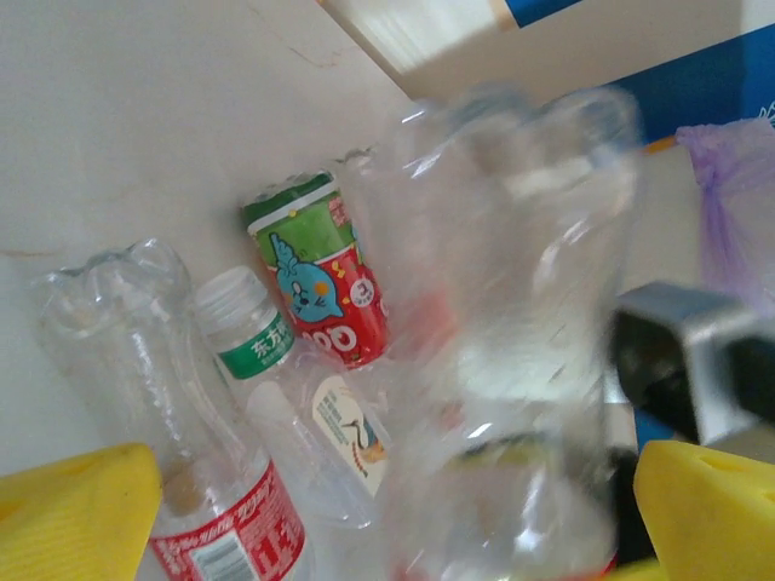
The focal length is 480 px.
### What are the coordinates, in inches, of the small green label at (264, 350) in a camera-centered frame with axes x right, y up, z backward?
(-2.5, -1.2, -9.7)

### Output the position of the barcode minus the position of the fingertips, along camera axes x right, y up, z backward, in inches.
(-2.8, -3.1, -4.1)

